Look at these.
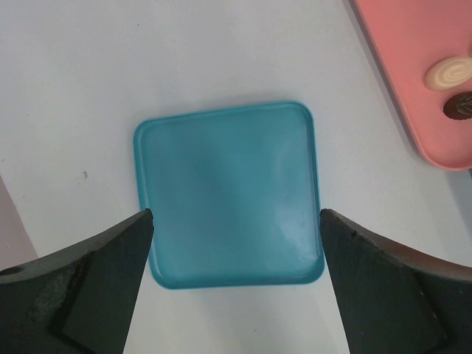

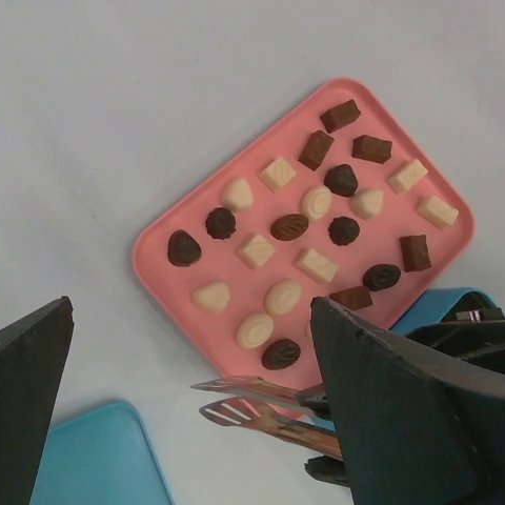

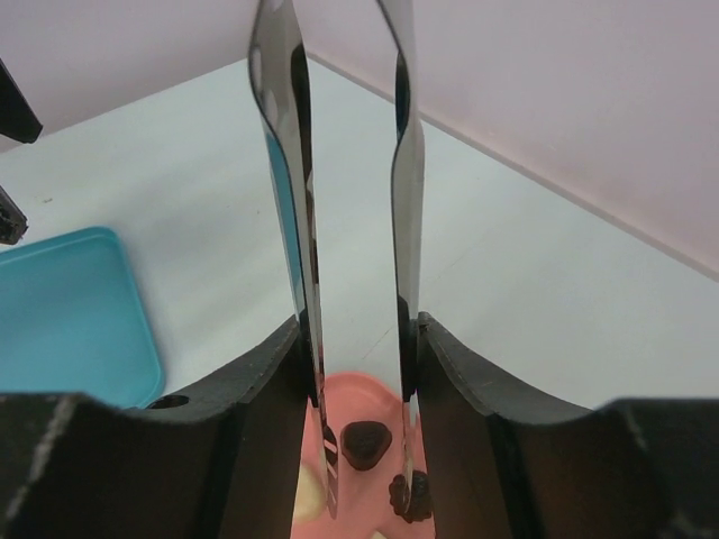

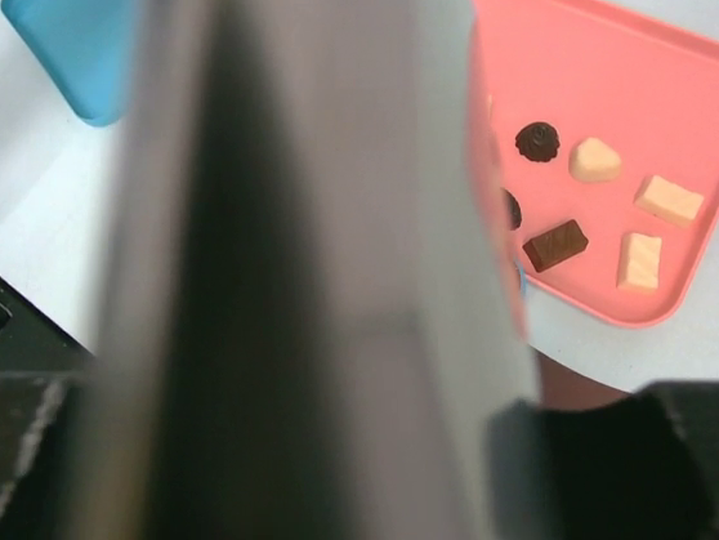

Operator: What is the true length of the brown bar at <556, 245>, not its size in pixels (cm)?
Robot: 3.7 centimeters
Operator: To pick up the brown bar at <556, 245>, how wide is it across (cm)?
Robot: 2.1 centimeters
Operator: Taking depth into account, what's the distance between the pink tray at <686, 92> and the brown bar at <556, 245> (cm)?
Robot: 15.5 centimeters
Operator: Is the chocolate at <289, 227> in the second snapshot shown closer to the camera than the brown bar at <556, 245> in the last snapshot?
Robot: no
